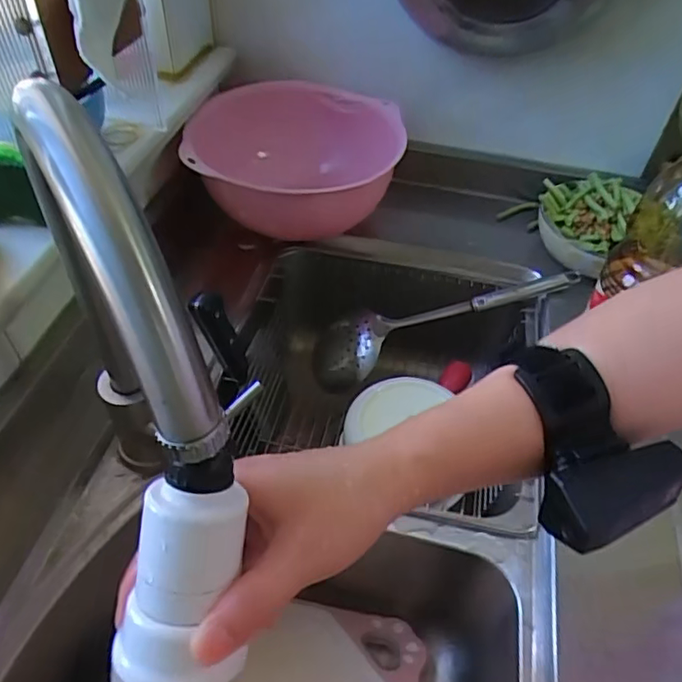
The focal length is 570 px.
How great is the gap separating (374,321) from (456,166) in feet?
0.847

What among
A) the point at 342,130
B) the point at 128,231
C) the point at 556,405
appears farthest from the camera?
the point at 342,130

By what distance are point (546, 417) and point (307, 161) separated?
0.541 metres

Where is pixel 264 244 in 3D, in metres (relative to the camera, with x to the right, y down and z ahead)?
(-0.092, -0.116, 0.692)

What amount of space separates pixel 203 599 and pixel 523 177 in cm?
69.1

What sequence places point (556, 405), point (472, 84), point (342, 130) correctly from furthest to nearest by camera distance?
point (342, 130) → point (472, 84) → point (556, 405)

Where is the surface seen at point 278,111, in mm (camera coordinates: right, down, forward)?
(-75, -277, 693)

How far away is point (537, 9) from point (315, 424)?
531mm

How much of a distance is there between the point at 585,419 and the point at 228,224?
0.502 metres

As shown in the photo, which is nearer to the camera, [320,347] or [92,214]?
[92,214]

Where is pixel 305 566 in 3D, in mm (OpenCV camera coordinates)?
(-14, 91, 233)

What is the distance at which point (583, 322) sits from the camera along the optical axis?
0.977 feet

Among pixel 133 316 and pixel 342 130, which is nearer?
pixel 133 316

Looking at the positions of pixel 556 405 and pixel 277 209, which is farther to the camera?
pixel 277 209

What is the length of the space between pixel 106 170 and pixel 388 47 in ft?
1.790

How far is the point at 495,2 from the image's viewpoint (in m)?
0.557

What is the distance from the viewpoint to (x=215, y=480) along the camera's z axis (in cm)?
22.0

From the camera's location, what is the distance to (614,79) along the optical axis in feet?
2.072

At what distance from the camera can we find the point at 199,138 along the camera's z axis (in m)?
0.655

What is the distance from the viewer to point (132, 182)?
616 mm

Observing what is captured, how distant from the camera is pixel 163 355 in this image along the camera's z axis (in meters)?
0.195

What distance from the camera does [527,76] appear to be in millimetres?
644

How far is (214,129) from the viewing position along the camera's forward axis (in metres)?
0.658
